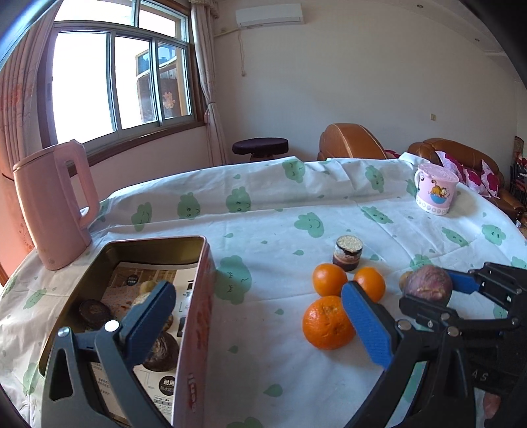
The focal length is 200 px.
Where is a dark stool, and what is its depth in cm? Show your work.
Pixel: (262, 149)
Edge pixels: (233, 152), (288, 145)
Apparent size = sqrt((288 - 233)^2 + (152 - 145)^2) = 55 px
Actual size: about 56.4 cm
Distance from the camera = focal length * actual size / apparent size = 200 * 56.4 / 55 = 205.1 cm
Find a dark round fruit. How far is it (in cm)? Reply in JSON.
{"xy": [161, 359], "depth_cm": 11.8}
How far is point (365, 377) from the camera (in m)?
0.107
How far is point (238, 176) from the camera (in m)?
0.363
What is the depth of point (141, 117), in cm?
127.5
